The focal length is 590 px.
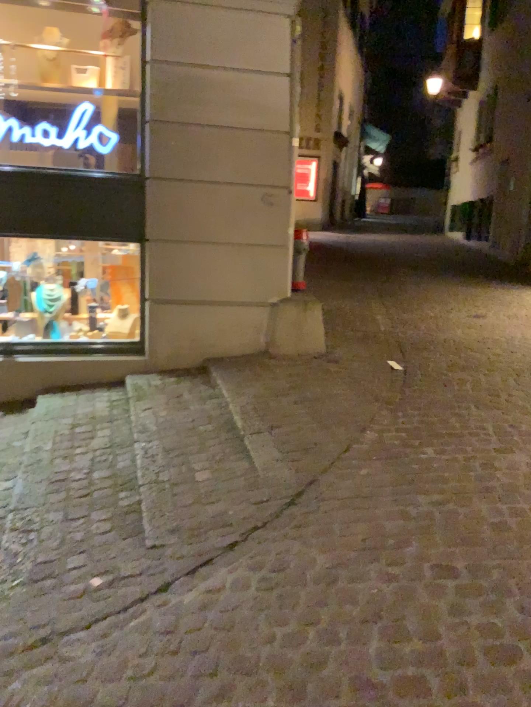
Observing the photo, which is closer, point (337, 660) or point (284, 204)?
point (337, 660)

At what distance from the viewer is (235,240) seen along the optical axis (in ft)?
15.5

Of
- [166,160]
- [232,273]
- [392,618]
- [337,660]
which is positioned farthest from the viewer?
[232,273]

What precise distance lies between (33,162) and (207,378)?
2.09 metres

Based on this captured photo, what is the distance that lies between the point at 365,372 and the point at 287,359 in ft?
2.12

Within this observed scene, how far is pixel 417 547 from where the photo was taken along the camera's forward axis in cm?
232

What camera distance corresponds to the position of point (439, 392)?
4012mm

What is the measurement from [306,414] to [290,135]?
2.29m

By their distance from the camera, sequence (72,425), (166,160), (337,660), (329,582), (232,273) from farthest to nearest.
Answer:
(232,273) → (166,160) → (72,425) → (329,582) → (337,660)

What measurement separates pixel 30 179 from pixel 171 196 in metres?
1.04

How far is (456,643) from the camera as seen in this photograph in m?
1.80

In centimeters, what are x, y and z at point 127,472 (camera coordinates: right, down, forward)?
(-74, 69, 319)

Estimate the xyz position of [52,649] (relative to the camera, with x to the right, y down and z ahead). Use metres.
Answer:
(-0.71, 1.02, 1.97)

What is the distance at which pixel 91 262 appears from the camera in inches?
187

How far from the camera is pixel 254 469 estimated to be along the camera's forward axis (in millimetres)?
3102

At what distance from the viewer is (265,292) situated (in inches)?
192

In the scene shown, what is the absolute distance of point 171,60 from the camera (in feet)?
14.3

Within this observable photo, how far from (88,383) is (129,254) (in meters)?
1.09

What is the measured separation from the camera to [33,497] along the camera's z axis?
9.91ft

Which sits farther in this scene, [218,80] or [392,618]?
[218,80]

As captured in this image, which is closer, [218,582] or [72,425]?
[218,582]

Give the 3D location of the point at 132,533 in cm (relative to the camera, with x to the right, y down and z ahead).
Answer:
(-59, 84, 262)

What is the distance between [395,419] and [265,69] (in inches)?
112
